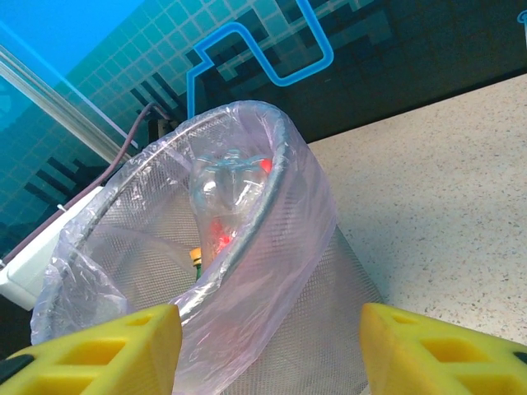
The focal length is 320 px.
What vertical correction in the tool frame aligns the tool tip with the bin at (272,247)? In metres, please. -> down 0.038
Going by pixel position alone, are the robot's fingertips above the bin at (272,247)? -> no
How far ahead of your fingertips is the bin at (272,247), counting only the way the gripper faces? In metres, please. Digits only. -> 0.093
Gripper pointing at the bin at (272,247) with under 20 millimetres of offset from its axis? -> no
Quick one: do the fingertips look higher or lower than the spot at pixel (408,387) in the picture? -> higher
